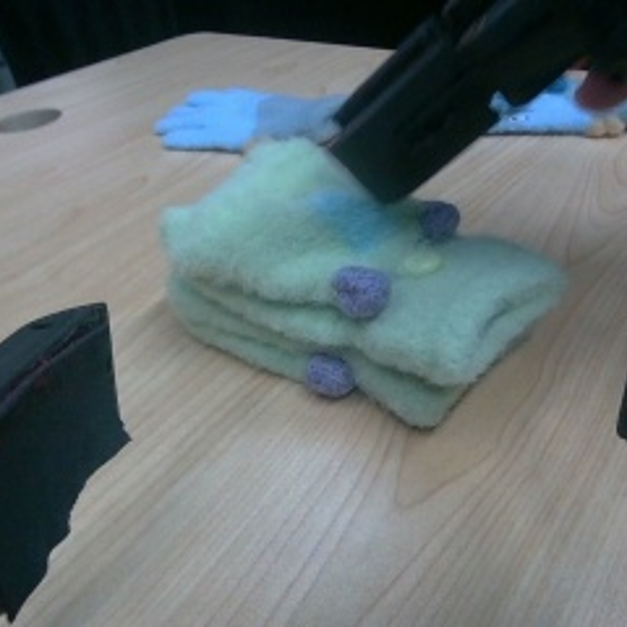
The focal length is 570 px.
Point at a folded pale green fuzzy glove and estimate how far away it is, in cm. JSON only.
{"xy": [377, 280], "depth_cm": 15.4}
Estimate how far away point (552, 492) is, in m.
0.143
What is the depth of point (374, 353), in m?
0.158
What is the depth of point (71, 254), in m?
0.255
